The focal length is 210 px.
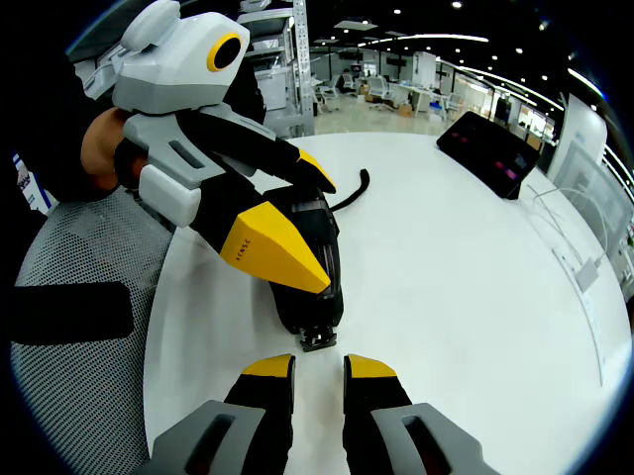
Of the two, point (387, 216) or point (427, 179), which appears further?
point (427, 179)

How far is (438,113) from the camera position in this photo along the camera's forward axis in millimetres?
2811

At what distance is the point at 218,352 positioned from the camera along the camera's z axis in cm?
14.6

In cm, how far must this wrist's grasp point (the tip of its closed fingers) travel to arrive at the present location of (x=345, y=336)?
3.2

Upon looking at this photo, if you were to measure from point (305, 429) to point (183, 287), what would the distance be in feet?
0.592

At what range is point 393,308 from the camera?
6.47 inches

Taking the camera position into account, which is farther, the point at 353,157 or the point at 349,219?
the point at 353,157

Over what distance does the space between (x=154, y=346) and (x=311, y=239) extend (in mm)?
189

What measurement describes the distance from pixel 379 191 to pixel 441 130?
3.357 metres

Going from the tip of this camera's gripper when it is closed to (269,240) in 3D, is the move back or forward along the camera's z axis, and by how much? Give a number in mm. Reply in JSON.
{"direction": "back", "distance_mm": 46}

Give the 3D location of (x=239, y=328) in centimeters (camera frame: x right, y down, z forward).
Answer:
(-6.8, 6.5, 16.1)

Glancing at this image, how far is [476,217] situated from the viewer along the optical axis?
23.4 centimetres

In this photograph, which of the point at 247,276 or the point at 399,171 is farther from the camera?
the point at 399,171

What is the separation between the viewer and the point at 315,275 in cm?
8.9

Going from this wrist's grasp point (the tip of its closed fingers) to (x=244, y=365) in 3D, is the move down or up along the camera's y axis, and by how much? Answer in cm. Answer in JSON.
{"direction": "down", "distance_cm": 2.7}

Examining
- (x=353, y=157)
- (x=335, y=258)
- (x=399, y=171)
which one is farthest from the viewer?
(x=353, y=157)

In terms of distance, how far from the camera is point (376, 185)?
281mm

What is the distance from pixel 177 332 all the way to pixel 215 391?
7.0 cm

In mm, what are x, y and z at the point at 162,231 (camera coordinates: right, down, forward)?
(-230, -30, 246)

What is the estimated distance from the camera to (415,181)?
0.946 ft

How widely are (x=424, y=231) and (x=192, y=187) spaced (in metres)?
0.228

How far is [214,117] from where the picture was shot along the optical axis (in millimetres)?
116

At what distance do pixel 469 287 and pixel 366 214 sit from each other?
0.143 meters

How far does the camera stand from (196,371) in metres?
0.133

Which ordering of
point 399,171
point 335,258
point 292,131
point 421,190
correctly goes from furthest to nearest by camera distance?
1. point 292,131
2. point 399,171
3. point 421,190
4. point 335,258

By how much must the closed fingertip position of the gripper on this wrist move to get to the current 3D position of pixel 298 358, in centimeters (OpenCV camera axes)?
(-2.0, 1.9, 1.8)

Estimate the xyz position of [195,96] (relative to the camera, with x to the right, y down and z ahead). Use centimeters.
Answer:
(-8.0, -10.1, 9.1)
